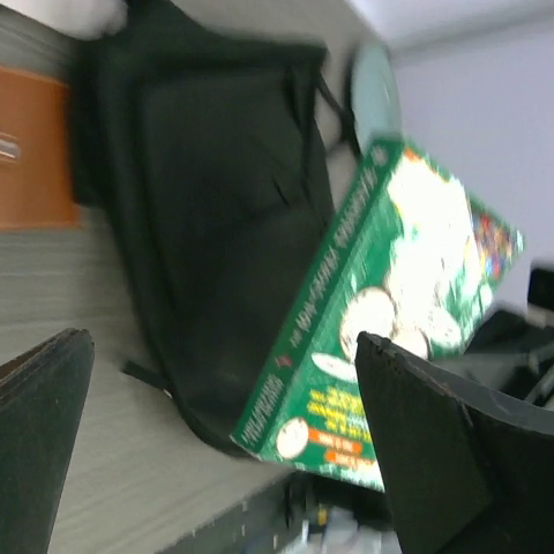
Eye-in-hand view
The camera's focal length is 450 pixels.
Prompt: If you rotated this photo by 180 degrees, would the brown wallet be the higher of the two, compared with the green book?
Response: No

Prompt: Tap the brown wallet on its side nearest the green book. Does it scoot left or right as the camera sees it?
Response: Left

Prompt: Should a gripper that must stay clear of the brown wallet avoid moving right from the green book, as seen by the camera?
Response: No

